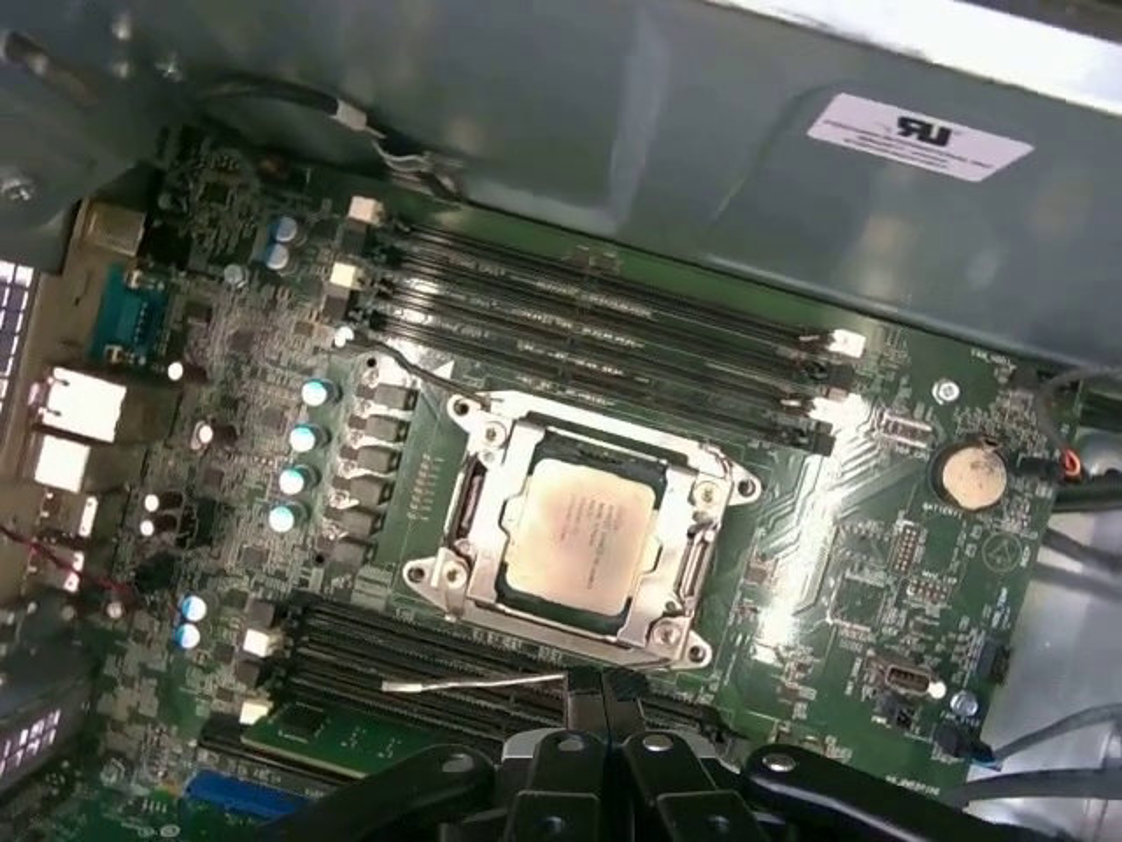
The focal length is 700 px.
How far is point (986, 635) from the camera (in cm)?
22.5
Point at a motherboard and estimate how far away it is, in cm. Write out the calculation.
Location: (484, 442)
Edge pixels: (125, 485), (1029, 575)
Apparent size = sqrt((1029 - 125)^2 + (575 - 485)^2) = 908 px
True size ≈ 29.7 cm
Depth = focal length * true size / apparent size = 700 * 29.7 / 908 = 22.9 cm
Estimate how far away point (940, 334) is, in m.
0.221
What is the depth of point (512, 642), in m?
0.228
